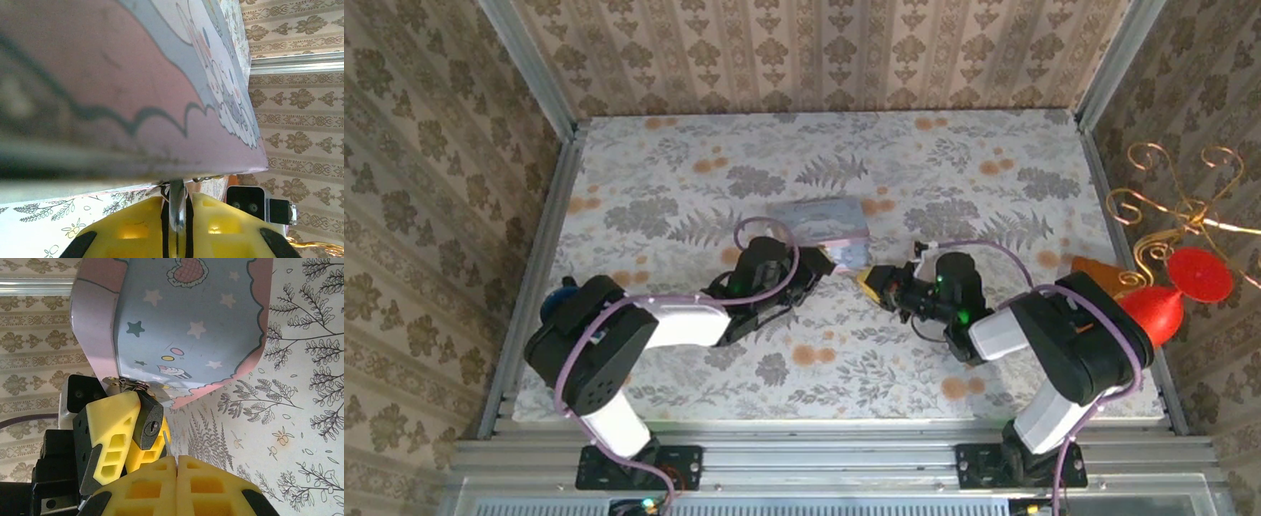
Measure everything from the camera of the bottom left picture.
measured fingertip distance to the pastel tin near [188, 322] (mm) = 62
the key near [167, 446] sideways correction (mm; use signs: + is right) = -5
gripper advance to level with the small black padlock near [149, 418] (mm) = 41
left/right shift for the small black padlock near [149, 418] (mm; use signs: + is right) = -16
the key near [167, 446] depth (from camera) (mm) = 154
